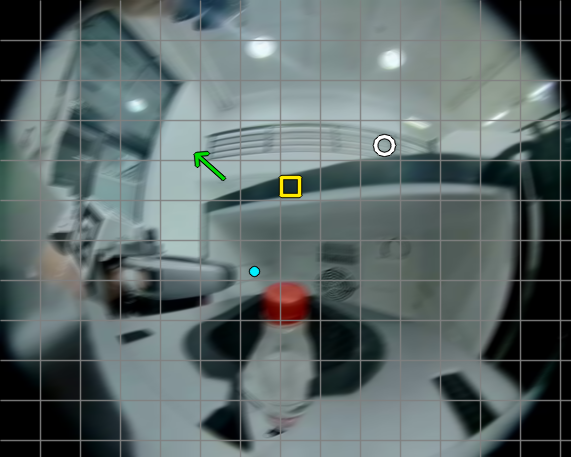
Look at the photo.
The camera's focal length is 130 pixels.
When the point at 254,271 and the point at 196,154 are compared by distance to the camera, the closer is the point at 254,271.
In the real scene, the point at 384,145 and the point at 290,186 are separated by 3938 mm, point to point.
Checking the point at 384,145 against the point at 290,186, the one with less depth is the point at 290,186.
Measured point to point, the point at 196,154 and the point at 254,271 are 3551 mm apart.
